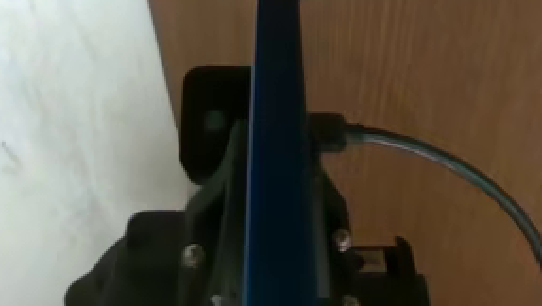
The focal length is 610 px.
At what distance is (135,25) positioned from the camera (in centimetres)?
55.6

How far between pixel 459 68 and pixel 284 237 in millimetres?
336

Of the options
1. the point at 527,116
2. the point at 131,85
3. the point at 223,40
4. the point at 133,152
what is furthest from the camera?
the point at 133,152

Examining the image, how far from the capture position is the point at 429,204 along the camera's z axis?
1.639 ft

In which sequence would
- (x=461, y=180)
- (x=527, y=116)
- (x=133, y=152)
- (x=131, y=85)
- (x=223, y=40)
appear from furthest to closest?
(x=133, y=152), (x=131, y=85), (x=223, y=40), (x=461, y=180), (x=527, y=116)

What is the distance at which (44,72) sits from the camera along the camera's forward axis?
19.46 inches

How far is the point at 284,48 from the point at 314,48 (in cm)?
35.5

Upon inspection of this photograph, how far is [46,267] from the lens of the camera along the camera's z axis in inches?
23.51

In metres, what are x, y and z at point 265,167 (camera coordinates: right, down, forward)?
(-0.001, 0.002, 0.095)

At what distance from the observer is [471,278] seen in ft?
1.740

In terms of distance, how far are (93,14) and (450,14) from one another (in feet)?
0.969

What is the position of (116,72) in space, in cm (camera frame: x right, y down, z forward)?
(-14.1, -7.4, 56.4)

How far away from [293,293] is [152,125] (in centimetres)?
57.6

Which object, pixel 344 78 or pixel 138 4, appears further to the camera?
pixel 138 4

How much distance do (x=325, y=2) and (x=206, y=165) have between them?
23.4 cm

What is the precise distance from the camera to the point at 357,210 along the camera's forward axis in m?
0.568

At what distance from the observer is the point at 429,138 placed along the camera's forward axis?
450 millimetres

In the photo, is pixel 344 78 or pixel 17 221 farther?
pixel 17 221

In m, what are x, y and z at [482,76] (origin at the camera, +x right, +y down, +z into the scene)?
(0.136, -0.049, 0.386)

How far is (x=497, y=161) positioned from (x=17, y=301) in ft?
1.452

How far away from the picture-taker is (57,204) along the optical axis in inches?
22.66

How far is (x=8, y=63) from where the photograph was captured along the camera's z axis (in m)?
0.461
